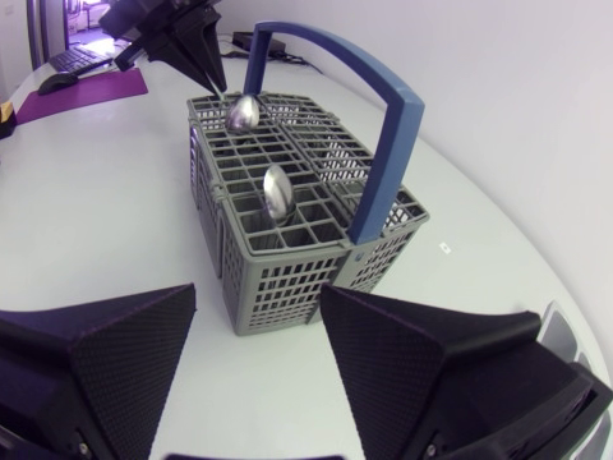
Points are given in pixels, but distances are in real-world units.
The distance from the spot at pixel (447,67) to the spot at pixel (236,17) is one hundred sixteen centimetres.
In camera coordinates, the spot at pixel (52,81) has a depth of forty-six centimetres.
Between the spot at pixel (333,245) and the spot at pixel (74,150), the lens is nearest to the spot at pixel (333,245).
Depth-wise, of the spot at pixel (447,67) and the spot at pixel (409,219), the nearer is the spot at pixel (409,219).
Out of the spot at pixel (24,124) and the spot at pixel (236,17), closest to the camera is the spot at pixel (24,124).
